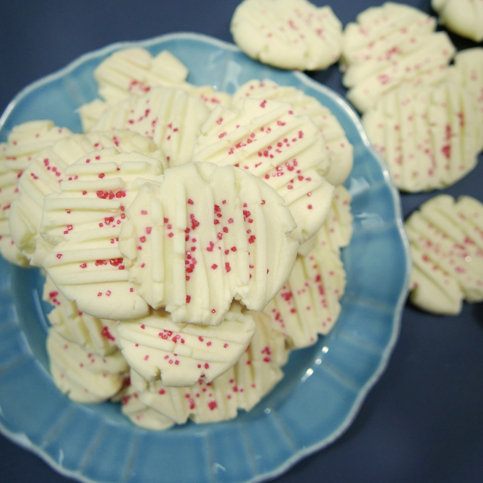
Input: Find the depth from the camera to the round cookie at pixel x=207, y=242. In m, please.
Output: 0.189 meters.
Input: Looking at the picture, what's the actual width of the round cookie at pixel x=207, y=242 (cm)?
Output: 5.9 centimeters.
